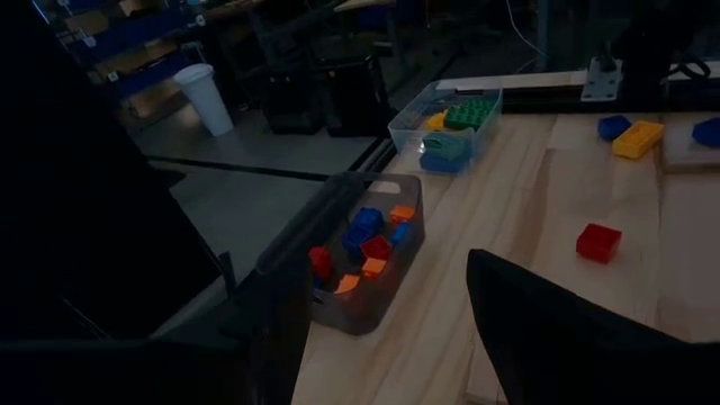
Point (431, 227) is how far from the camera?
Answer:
496 mm
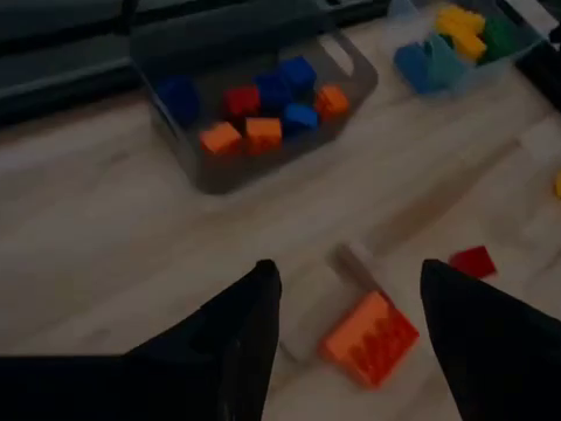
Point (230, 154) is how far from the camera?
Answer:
352 mm
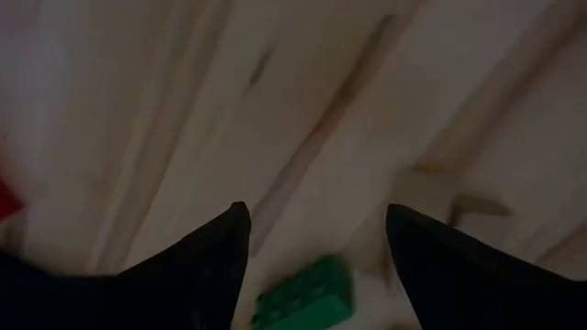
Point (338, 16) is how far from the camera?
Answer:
128 mm
